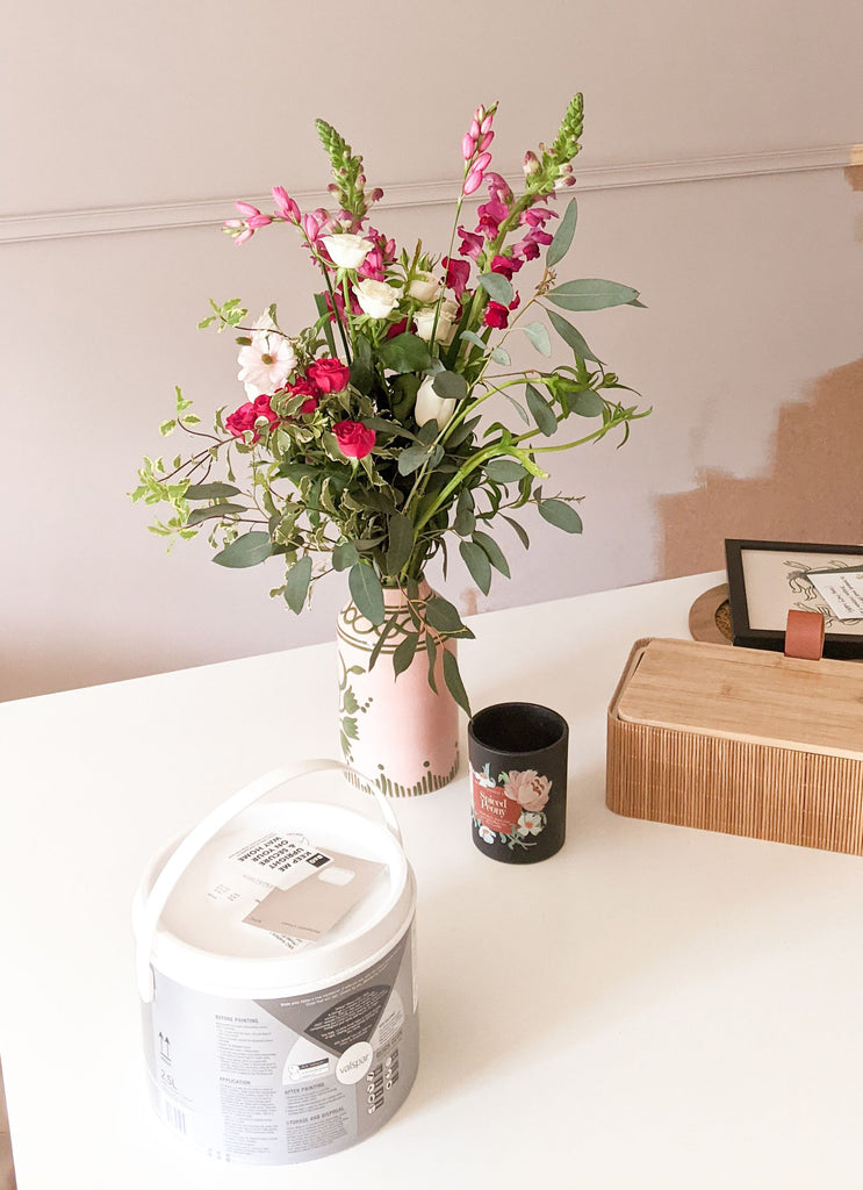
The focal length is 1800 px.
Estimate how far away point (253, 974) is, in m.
1.107
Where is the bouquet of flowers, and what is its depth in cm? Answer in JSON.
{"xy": [398, 395], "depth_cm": 140.9}
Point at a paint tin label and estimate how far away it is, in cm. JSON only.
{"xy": [285, 1062], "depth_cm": 112.0}
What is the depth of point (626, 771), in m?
1.473
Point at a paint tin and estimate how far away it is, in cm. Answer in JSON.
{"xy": [272, 989], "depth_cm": 110.8}
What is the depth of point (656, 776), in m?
1.463
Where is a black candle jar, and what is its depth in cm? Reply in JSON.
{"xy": [518, 781], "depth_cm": 138.6}
